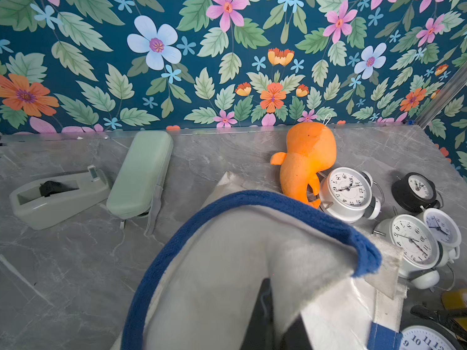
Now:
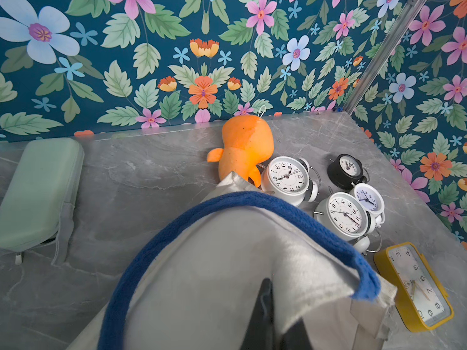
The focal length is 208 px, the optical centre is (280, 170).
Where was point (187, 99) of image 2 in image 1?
[258, 103]
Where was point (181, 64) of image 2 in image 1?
[257, 71]
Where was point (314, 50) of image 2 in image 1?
[390, 58]
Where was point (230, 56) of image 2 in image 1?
[303, 64]
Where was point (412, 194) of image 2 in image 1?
out of view
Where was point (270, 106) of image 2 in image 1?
[335, 114]
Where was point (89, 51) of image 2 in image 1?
[187, 59]
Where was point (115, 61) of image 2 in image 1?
[205, 68]
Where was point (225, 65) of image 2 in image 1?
[296, 72]
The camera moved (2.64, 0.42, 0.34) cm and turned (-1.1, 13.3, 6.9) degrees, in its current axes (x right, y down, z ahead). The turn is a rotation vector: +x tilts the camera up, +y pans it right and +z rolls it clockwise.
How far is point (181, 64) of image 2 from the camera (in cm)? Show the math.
Match in image 1: (257, 71)
Lens distortion: small, but non-square pixels can throw off triangulation
Depth: about 44.1 cm
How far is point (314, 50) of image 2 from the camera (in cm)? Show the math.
Match in image 1: (390, 58)
Lens distortion: small, but non-square pixels can throw off triangulation
Depth: about 58.1 cm
